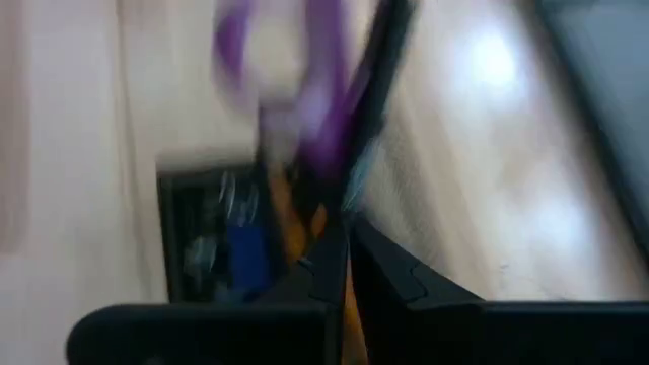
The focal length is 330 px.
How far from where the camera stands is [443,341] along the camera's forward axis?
44 millimetres

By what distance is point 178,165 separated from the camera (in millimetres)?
207

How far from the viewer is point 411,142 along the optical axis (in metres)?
0.247

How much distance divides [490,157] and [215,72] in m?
0.217

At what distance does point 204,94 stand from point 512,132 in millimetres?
242

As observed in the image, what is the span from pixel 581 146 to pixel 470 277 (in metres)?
0.163

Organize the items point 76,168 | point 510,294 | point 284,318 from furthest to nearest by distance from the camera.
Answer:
point 510,294 > point 76,168 > point 284,318

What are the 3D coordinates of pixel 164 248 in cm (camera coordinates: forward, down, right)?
(19.0, 3.9, -9.2)

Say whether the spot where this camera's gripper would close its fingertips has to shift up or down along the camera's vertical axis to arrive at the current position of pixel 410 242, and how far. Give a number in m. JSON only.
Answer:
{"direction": "down", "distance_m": 0.023}

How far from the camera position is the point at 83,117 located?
205 millimetres

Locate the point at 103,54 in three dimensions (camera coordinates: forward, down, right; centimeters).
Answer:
(22.0, -8.6, -14.8)

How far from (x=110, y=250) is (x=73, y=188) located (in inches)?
1.73

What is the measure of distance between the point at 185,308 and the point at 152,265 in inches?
6.98

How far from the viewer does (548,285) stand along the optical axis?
0.776ft

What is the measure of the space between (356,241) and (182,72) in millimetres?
196

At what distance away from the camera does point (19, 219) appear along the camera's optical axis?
182mm

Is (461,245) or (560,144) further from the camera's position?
(560,144)

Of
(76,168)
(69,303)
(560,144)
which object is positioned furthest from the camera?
(560,144)

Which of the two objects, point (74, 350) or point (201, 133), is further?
point (201, 133)

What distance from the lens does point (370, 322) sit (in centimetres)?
8.1

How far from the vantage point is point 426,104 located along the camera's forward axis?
26.0cm

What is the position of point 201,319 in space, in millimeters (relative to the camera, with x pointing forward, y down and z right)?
(35, 15, -13)

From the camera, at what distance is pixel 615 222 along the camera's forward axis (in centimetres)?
26.4

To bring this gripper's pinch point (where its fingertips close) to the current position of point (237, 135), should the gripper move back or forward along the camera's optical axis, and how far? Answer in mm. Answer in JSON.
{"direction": "forward", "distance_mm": 112}

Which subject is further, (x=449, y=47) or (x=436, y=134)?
(x=449, y=47)

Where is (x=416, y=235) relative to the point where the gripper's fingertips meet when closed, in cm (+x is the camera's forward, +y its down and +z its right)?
(11.7, 1.8, 5.3)

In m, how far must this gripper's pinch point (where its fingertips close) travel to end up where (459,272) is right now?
0.149
